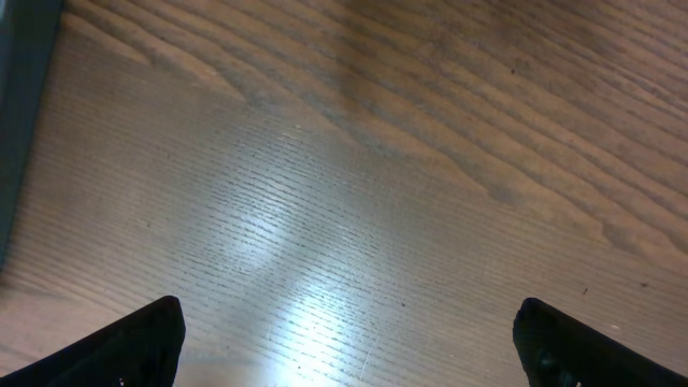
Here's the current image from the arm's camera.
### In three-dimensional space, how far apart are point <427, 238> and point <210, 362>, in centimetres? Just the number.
19.1

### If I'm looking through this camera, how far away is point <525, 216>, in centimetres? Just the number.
22.5

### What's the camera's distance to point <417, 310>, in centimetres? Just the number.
24.7

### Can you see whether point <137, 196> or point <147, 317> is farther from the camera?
point <137, 196>

